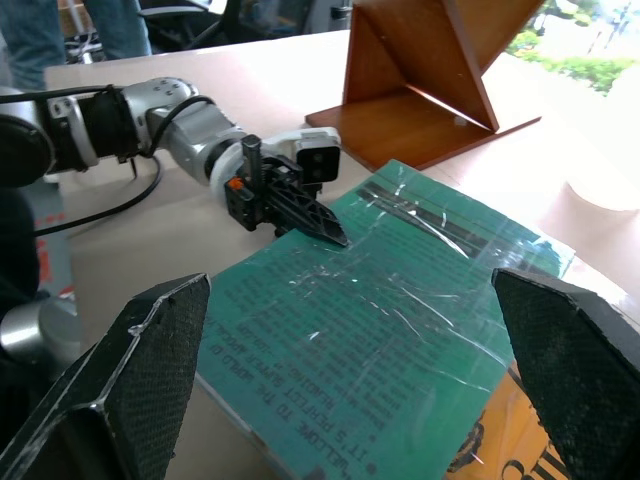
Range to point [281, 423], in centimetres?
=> Roughly 17.6cm.
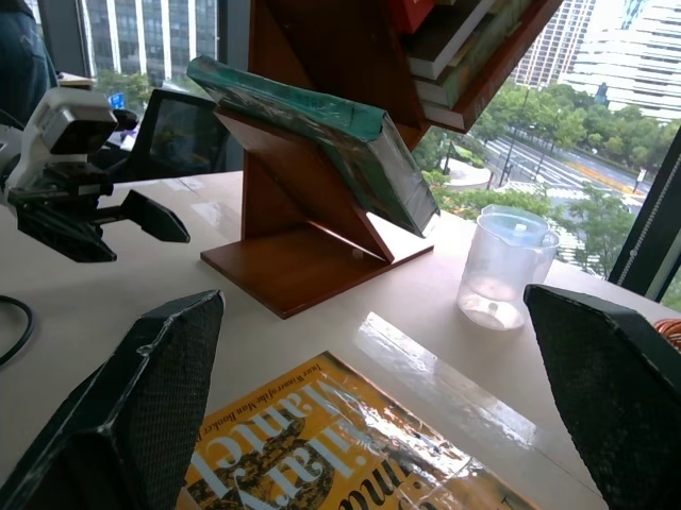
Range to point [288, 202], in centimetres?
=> Roughly 56.9cm.
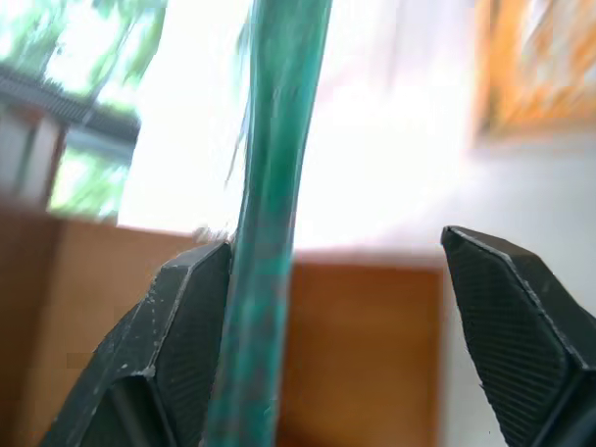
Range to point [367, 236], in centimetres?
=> Roughly 29.7cm.
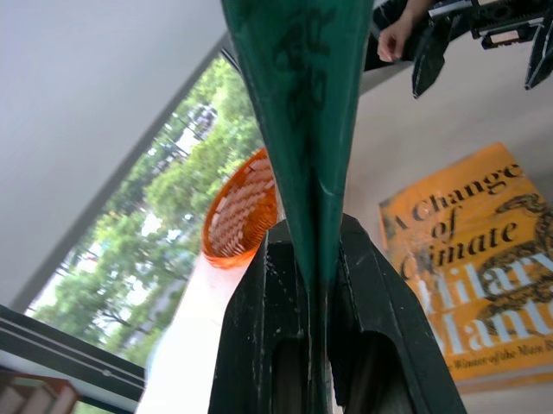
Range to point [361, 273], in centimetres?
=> Roughly 6.5cm.
